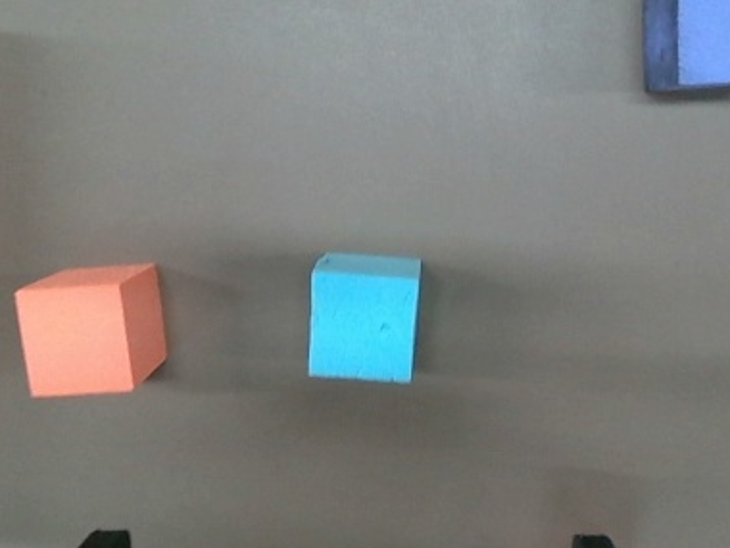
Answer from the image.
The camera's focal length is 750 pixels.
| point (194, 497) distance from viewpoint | 504 mm. |
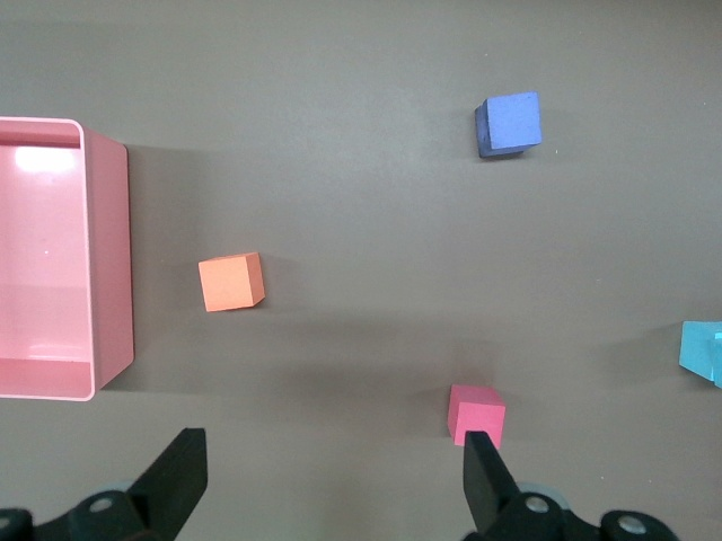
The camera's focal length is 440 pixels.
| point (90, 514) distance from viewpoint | 100 mm. |
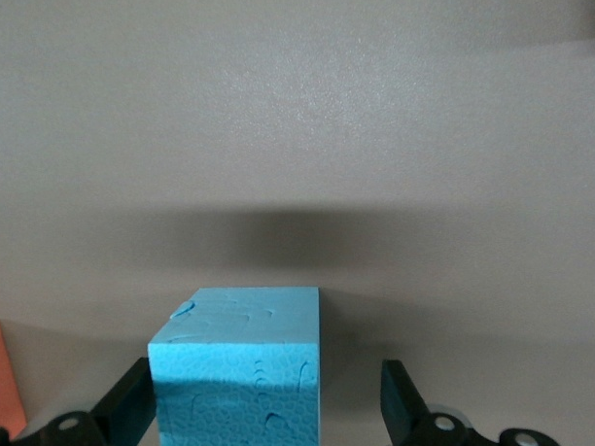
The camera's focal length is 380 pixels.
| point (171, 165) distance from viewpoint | 177 mm. |
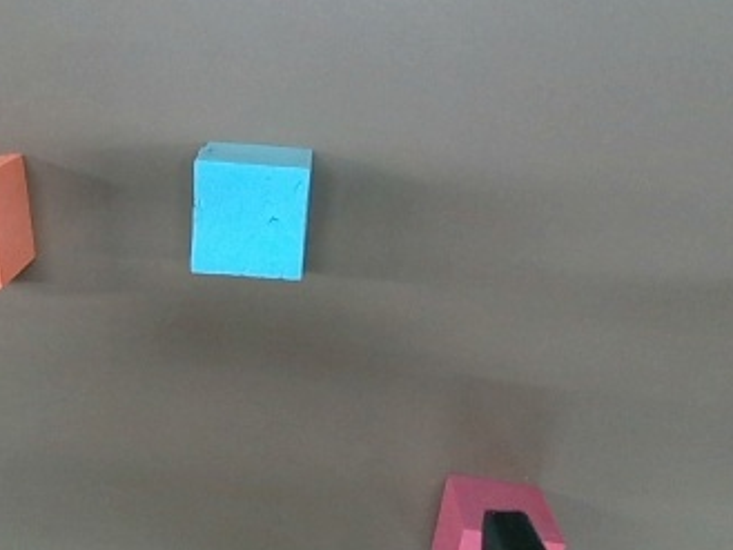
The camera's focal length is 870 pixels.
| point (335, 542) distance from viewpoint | 564 mm. |
